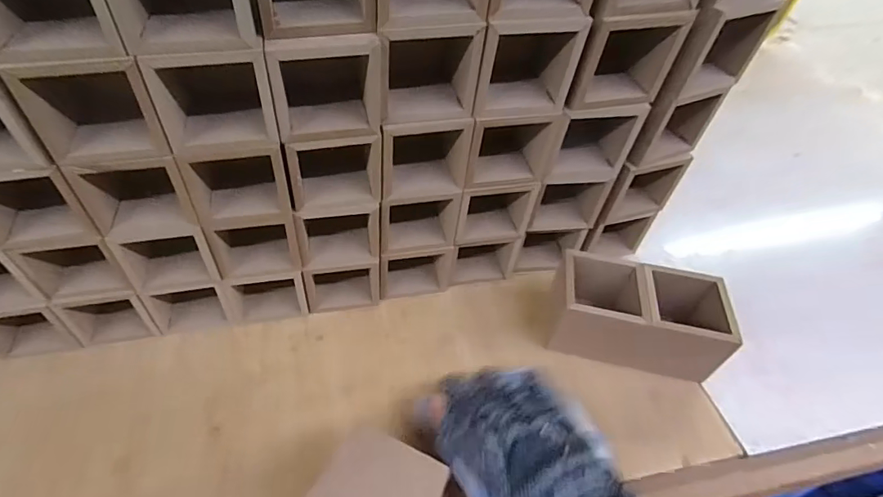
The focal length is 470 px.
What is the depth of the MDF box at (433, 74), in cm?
29.4
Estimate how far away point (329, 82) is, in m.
0.260
